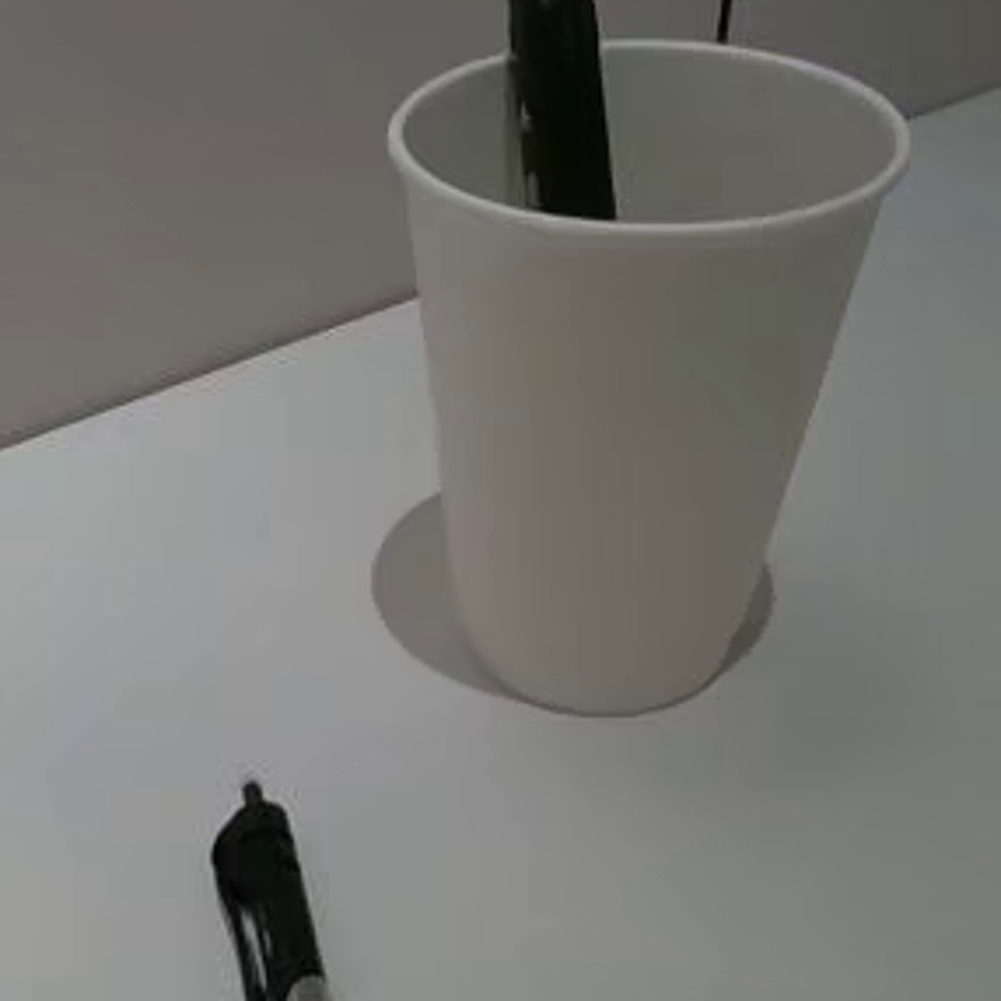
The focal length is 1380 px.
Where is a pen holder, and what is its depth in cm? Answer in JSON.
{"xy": [642, 379], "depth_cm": 23.1}
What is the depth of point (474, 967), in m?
0.255
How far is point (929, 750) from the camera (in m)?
0.292
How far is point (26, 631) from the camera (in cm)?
32.5
